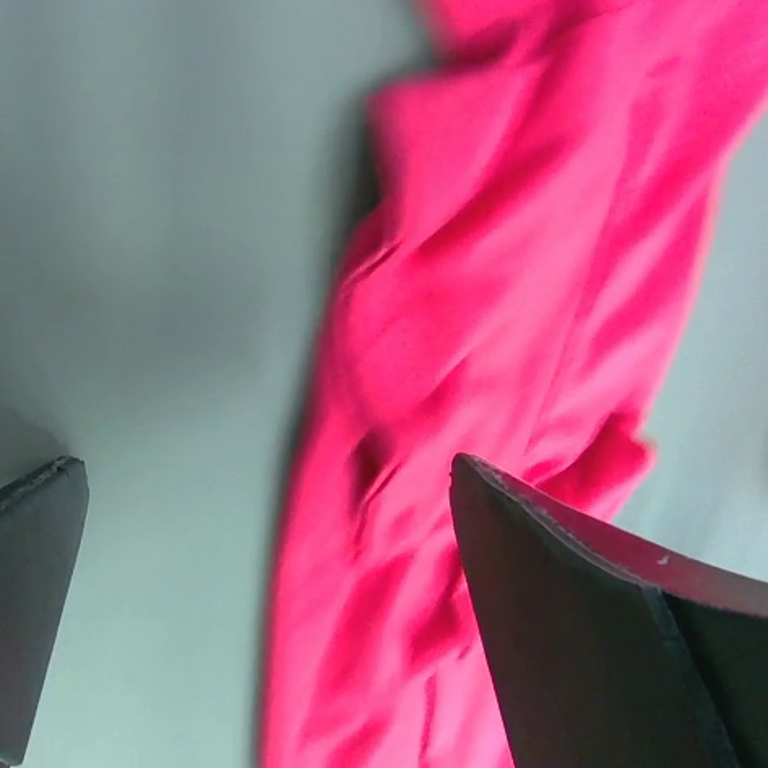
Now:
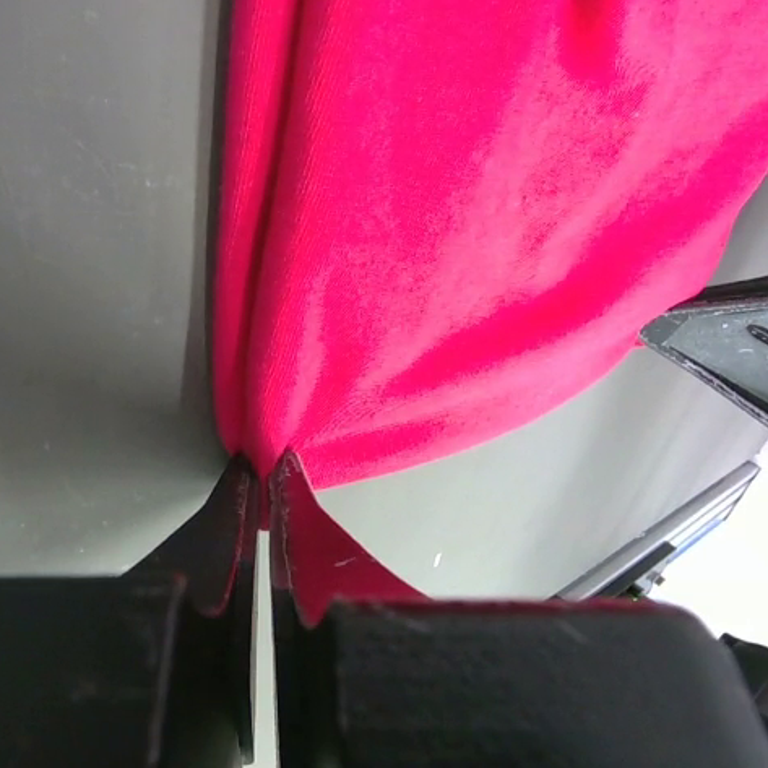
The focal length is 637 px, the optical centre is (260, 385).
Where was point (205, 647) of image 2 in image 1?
on the gripper
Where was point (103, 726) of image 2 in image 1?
on the gripper
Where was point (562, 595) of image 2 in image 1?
on the gripper
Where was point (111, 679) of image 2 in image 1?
on the gripper
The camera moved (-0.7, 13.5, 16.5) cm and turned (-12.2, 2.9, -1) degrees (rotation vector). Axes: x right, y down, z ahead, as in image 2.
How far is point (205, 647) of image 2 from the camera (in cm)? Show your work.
In image 1: it moves with the camera, so can't triangulate
Depth by eye: about 4.7 cm
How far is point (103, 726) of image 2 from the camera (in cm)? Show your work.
In image 1: it moves with the camera, so can't triangulate
Depth by eye: about 3.0 cm
